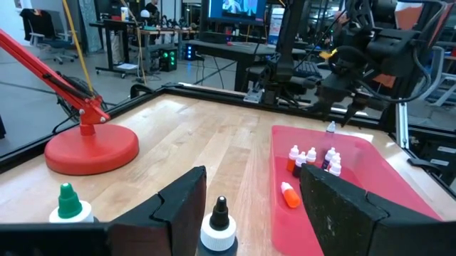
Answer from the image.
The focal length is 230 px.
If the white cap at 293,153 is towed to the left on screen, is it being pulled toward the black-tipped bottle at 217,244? Yes.
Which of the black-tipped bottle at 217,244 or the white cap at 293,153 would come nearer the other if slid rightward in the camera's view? The black-tipped bottle.
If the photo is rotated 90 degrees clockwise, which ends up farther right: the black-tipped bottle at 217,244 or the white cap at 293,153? The white cap.
